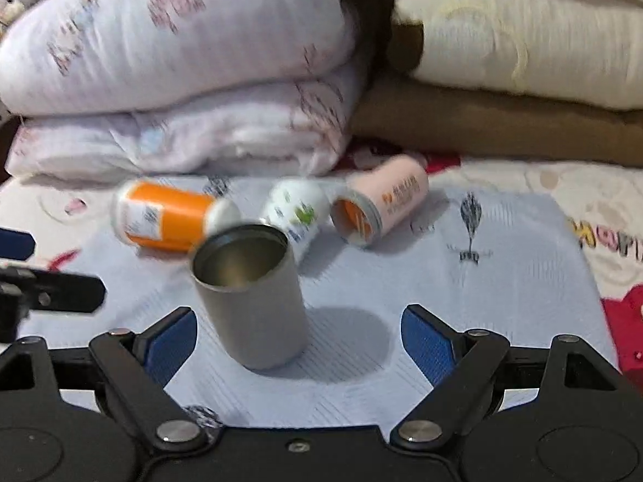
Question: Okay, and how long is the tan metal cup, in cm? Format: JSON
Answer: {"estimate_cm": 12}

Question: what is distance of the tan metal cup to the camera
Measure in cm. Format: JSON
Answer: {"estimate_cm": 26}

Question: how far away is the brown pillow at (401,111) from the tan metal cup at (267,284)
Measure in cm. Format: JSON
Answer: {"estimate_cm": 40}

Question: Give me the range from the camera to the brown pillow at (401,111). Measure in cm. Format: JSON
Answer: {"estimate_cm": 56}

